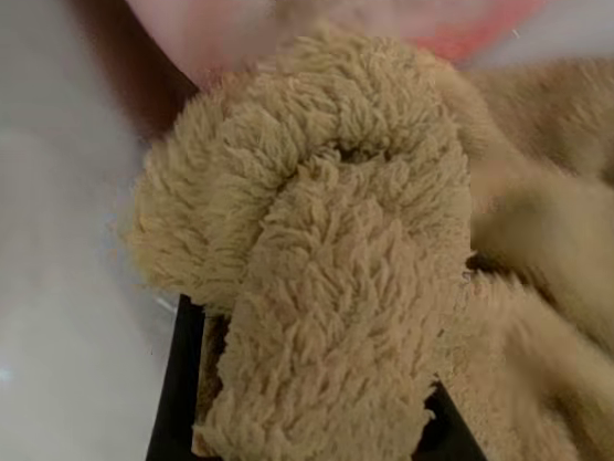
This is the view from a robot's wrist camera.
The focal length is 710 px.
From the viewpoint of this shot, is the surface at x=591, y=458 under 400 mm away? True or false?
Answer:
True
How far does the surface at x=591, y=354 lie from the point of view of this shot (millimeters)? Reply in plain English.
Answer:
The range from the camera to the surface at x=591, y=354 is 151 mm.
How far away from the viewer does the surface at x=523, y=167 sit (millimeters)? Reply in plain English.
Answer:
The estimated depth of the surface at x=523, y=167 from the camera is 156 mm.
